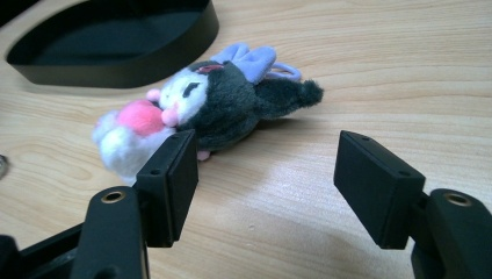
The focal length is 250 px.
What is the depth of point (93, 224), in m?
0.055
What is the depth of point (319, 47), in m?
0.213
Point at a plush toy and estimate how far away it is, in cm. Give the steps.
Position in the image: (236, 90)
Edges: (184, 69), (224, 148)
Span in pixels = √((224 − 184)² + (148 − 69)²) = 89 px
Physical span ≈ 5.4 cm
Distance from the camera = focal length × physical span ÷ span in pixels = 250 × 5.4 ÷ 89 = 15.2 cm
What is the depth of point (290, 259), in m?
0.119
